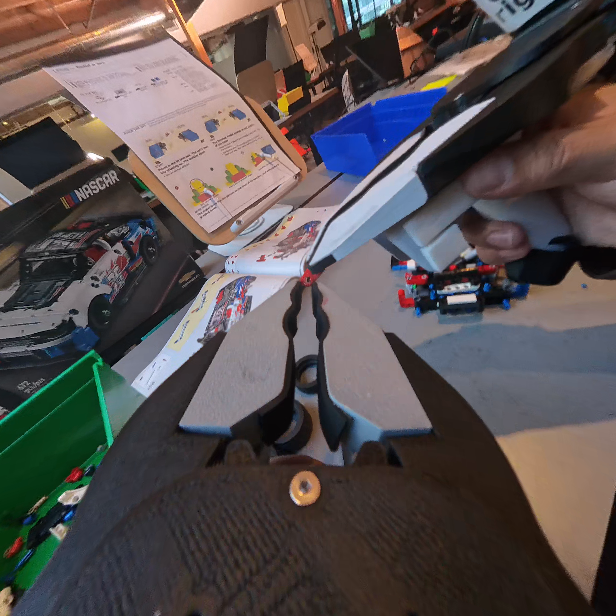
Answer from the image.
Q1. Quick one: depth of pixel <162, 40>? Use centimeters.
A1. 59.5 centimeters

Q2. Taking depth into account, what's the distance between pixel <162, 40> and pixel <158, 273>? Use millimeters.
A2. 549 millimeters

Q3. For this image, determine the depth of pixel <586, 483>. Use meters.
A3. 0.157 meters

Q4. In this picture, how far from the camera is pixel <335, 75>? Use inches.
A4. 135.3 inches

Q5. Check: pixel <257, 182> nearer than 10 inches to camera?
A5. No

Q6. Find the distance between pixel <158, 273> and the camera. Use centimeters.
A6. 53.3 centimeters

